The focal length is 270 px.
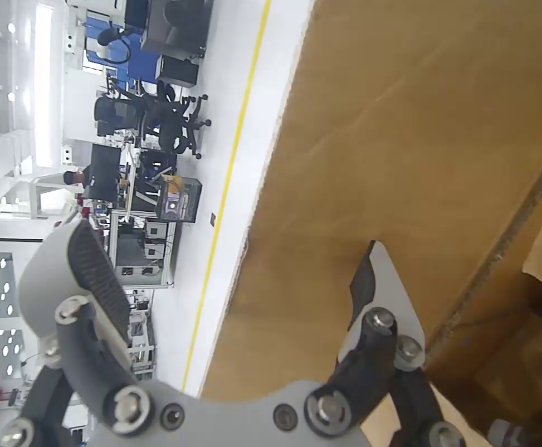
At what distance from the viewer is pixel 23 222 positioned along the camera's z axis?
503.2 cm

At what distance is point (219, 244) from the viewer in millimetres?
2382

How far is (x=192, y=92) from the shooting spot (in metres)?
3.446

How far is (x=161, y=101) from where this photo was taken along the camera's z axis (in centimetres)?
267.7

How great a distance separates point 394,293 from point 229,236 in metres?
2.158

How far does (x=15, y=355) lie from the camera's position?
16.580 ft

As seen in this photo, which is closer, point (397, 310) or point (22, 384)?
point (397, 310)

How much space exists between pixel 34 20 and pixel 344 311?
774.6 cm

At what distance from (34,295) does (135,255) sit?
3.774m

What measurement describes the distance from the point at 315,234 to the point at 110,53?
14.689 feet

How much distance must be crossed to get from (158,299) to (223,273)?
2691 millimetres

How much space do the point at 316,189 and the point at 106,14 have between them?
13.732 feet

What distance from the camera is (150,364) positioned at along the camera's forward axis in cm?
430.9

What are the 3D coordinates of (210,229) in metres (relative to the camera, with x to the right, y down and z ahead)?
(-0.596, 0.058, 2.584)

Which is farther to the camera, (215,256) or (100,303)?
(215,256)

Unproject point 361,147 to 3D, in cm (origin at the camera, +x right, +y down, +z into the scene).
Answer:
(3.9, -3.2, 12.1)

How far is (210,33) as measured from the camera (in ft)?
9.892

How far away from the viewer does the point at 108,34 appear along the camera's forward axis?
2.738m

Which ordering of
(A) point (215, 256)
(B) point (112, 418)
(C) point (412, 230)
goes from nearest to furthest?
(B) point (112, 418)
(C) point (412, 230)
(A) point (215, 256)

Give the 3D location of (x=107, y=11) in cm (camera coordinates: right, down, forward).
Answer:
(-191.9, -253.5, 285.4)

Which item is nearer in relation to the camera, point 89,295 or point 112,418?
point 112,418

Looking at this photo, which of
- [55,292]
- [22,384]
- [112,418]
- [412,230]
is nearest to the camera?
[112,418]

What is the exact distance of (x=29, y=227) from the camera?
5118 mm
